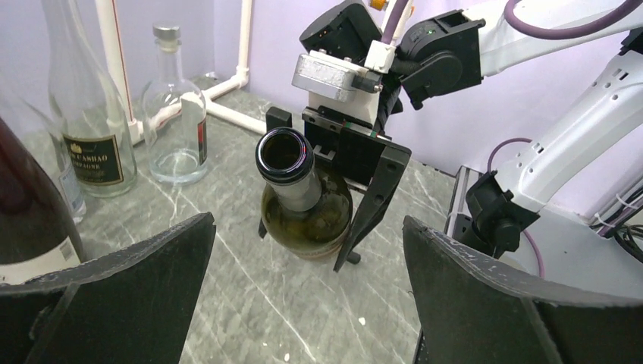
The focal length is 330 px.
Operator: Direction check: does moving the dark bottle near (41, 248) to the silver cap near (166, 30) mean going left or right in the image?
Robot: Right
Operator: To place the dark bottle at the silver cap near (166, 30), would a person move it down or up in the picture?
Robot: Up
